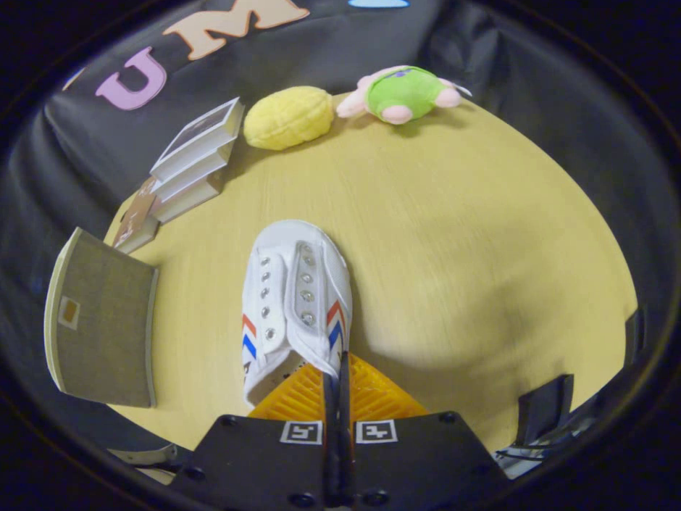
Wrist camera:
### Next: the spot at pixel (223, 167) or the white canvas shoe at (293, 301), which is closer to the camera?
The white canvas shoe at (293, 301) sits closer.

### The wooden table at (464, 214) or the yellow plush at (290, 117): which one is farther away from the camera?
The yellow plush is further.

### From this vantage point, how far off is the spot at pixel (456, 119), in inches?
11.7 in, roughly.

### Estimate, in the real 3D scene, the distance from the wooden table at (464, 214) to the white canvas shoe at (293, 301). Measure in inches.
roughly 7.8 in

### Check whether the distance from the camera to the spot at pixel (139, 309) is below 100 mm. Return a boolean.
false

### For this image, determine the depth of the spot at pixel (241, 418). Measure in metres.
Approximately 0.065 m.

